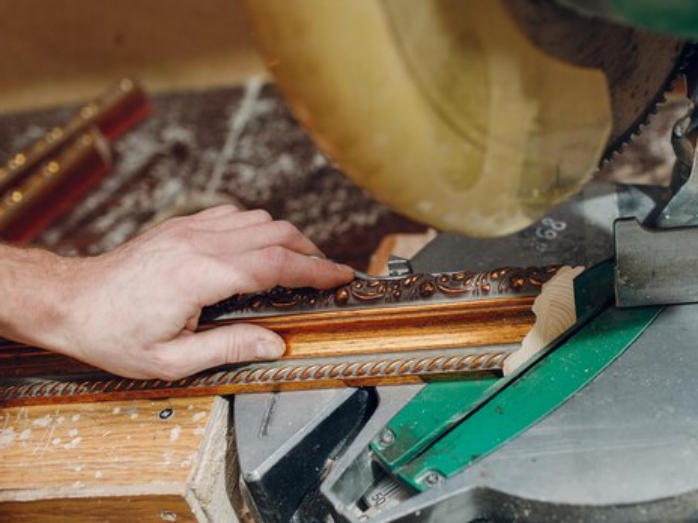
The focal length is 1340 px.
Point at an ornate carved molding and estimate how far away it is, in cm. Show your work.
Pixel: (385, 293)
Endpoints: (202, 314), (557, 269)
Apparent size = sqrt((557 - 202)^2 + (314 - 269)^2) = 358 px
Real size ≈ 21.9 cm
Depth = focal length * real size / apparent size = 1340 * 21.9 / 358 = 82.0 cm
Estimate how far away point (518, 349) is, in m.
0.789
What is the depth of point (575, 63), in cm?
68.4
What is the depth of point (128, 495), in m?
0.767
